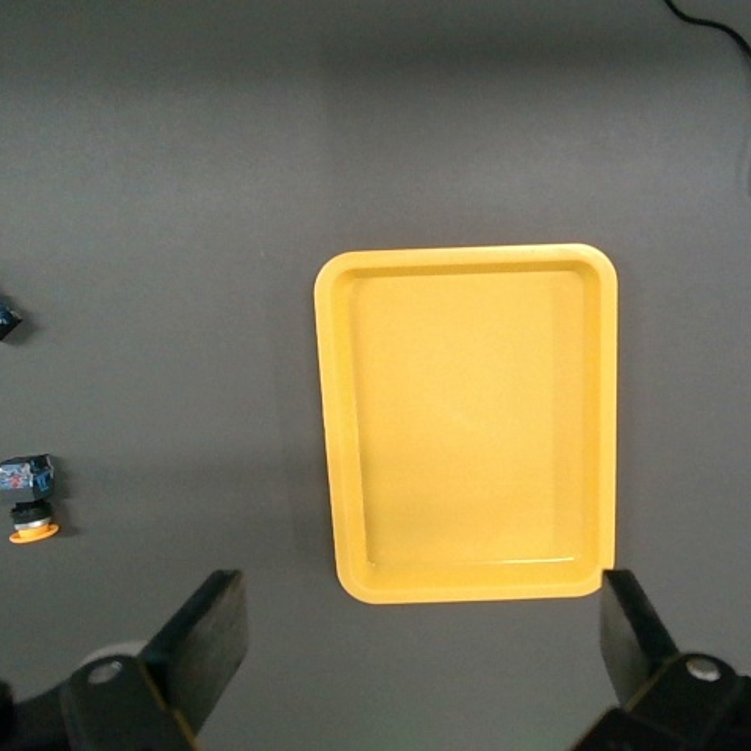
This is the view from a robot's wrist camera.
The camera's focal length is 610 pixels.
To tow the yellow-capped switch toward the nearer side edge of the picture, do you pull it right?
no

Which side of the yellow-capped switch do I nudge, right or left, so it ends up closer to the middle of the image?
left

